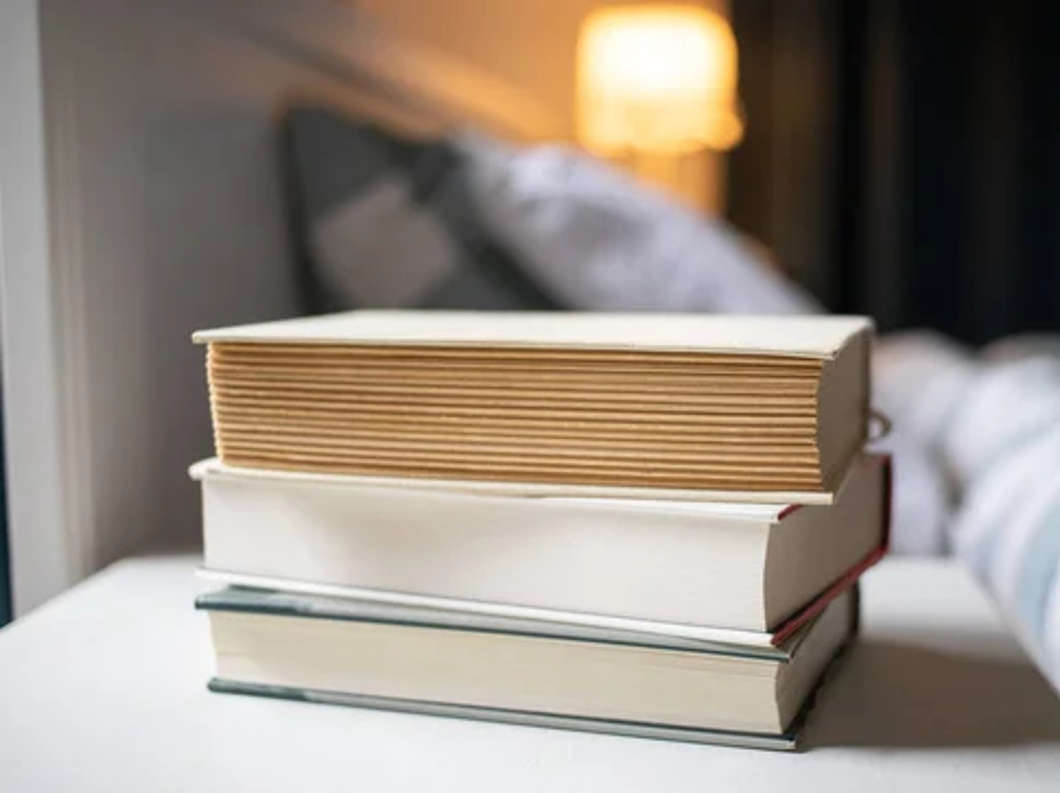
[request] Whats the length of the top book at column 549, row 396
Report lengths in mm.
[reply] Looks like 214mm.
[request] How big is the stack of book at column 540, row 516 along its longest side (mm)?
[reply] I'd guess 224mm.
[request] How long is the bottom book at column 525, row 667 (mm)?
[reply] Somewhere around 202mm.
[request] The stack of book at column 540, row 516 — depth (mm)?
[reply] Its depth is about 695mm.
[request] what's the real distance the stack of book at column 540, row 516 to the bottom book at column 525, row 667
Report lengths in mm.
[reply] ~53mm
